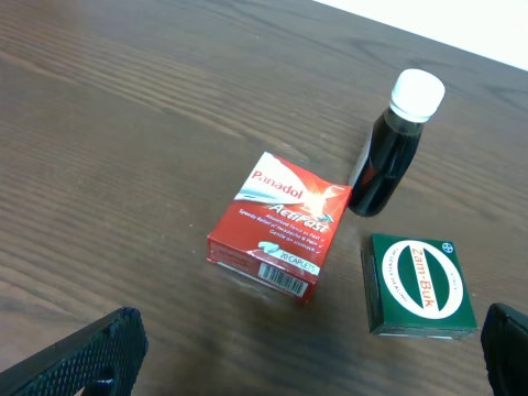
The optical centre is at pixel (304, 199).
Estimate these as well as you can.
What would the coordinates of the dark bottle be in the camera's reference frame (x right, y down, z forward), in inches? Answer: (2.2, -1.3, 9.5)
